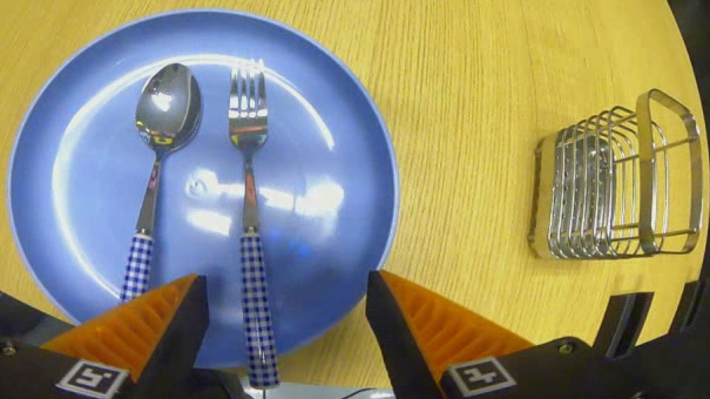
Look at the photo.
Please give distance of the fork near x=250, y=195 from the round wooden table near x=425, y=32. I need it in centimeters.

17.9

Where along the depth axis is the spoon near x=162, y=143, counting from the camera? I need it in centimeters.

18.1

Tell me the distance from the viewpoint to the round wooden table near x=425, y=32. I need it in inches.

9.7

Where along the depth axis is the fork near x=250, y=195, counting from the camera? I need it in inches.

7.5

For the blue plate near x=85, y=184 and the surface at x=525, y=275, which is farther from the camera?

surface at x=525, y=275

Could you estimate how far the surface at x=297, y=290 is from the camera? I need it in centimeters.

19.2

